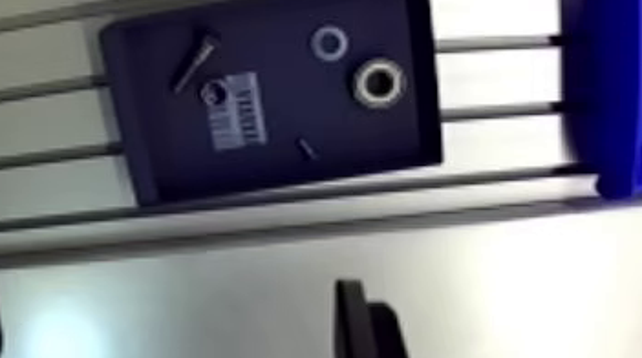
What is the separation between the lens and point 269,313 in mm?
525

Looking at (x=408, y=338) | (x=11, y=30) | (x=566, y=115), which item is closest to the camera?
(x=11, y=30)

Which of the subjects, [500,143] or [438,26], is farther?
[500,143]

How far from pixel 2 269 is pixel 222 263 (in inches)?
6.68

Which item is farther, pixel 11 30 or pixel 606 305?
pixel 606 305

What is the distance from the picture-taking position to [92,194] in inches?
19.25

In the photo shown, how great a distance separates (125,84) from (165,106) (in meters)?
0.037

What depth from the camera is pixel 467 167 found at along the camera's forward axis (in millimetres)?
505

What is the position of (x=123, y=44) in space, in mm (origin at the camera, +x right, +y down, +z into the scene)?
(-124, -86, 425)

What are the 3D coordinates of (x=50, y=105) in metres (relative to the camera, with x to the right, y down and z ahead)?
(-0.188, -0.053, 0.462)

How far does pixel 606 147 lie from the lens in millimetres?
472

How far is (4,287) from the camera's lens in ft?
1.628

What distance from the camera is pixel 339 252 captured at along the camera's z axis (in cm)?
50.6

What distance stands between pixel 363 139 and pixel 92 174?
19.3 cm

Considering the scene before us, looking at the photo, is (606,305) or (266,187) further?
(606,305)

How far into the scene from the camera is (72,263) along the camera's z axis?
493mm

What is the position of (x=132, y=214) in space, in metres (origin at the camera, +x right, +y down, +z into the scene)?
(-0.137, 0.025, 0.499)

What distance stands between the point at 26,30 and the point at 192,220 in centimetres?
18.2

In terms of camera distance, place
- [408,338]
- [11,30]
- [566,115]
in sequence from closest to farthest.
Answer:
[11,30] → [566,115] → [408,338]

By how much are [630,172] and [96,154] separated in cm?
37.0

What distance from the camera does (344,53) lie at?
461mm

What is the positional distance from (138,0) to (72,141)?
111 mm

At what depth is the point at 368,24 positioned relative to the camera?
0.455 meters
